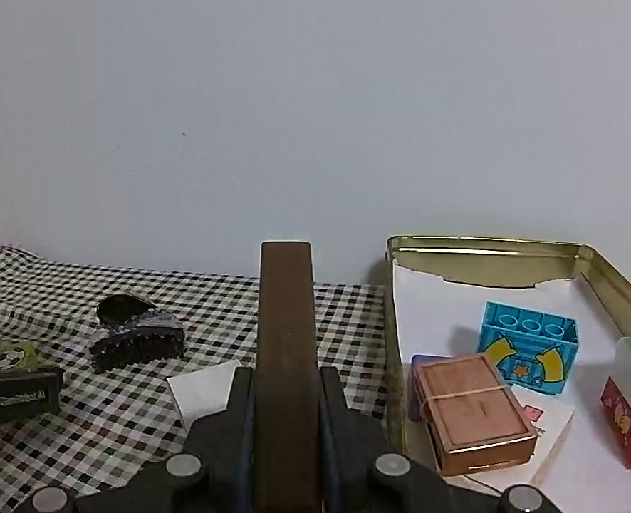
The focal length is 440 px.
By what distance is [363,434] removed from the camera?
0.080 meters

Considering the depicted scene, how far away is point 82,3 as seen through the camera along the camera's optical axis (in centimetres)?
34.5

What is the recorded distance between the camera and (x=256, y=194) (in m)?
0.390

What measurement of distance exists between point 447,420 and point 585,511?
9.3 cm

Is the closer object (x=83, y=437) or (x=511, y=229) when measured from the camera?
(x=83, y=437)

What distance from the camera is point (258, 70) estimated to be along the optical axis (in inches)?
13.74

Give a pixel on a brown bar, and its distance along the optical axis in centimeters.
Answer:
(285, 390), 9.3 centimeters

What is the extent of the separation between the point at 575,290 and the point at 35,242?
1.932 ft

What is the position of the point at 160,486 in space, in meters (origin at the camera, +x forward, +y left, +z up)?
(0.060, 0.024, -0.037)

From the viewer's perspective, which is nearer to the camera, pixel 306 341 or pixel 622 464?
pixel 306 341

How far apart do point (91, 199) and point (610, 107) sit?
0.515 metres

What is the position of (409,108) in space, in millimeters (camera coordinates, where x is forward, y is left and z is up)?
(340, -78, 121)

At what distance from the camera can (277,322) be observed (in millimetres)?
106

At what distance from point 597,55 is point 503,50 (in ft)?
0.289

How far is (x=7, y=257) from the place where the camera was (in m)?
0.418

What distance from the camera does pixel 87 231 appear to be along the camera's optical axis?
1.433 feet

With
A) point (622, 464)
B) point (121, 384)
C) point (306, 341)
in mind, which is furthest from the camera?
point (121, 384)

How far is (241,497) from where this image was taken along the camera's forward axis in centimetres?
6.4
